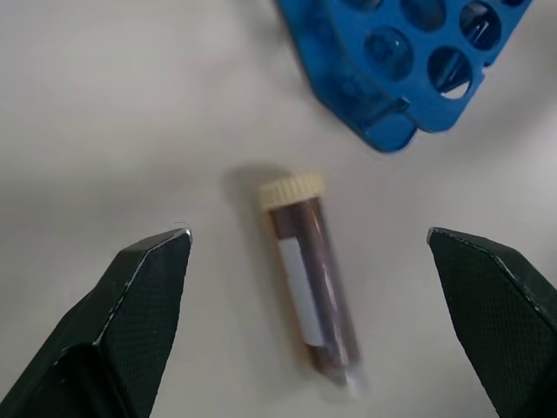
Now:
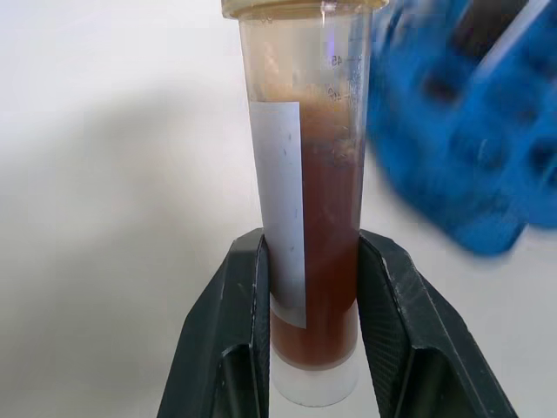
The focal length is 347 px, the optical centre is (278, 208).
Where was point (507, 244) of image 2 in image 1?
[410, 141]
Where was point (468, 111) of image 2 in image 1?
[386, 18]
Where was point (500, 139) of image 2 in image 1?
[411, 47]
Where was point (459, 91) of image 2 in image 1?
out of view
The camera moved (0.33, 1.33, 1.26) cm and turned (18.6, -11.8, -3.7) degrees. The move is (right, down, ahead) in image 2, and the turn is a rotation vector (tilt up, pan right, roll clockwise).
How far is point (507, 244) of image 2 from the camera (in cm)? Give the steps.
Same point in image 1: (410, 141)
Lens distortion: small
Without the rotation = (410, 141) rotated by (-18.6, 11.8, 3.7) degrees = (500, 266)
Disparity in y = 266 - 244 = 22 px
Pixels from centre = 266 - 208 = 58 px
Depth = (focal length * move down - pixels from centre * move ahead) / disparity = (347 * 1.33 - 58 * 1.26) / 22 = (461.51 - 73.08) / 22 = 388.43 / 22 = 17.7 cm
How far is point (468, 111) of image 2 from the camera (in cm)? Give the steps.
Same point in image 1: (386, 18)
Lens distortion: small
Without the rotation = (386, 18) rotated by (-18.6, 11.8, 3.7) degrees = (462, 146)
Disparity in y = 146 - 111 = 35 px
Pixels from centre = 146 - 208 = -62 px
Depth = (focal length * move down - pixels from centre * move ahead) / disparity = (347 * 1.33 - (-62) * 1.26) / 35 = (461.51 - (-78.12)) / 35 = 539.63 / 35 = 15.4 cm
